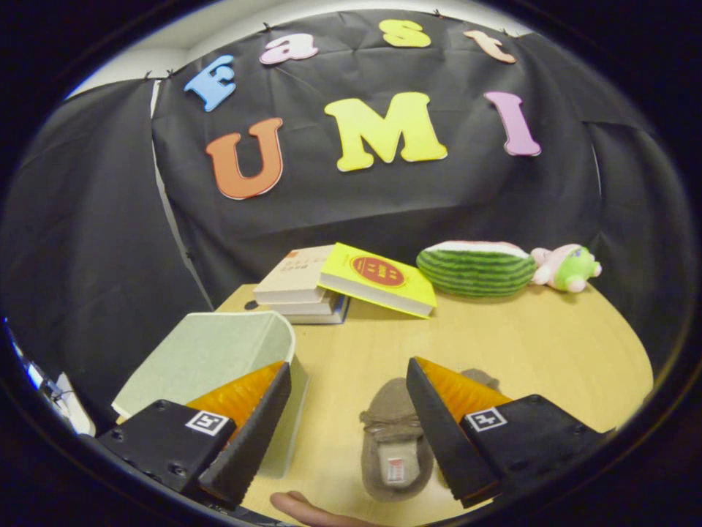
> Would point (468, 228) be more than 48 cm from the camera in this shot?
yes
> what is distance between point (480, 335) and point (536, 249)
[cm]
I get 44.4 cm.
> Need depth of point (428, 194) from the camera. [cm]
Roughly 73.5 cm from the viewpoint.
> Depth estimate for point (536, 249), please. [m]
I'd estimate 0.609 m.
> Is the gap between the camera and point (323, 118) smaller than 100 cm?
yes
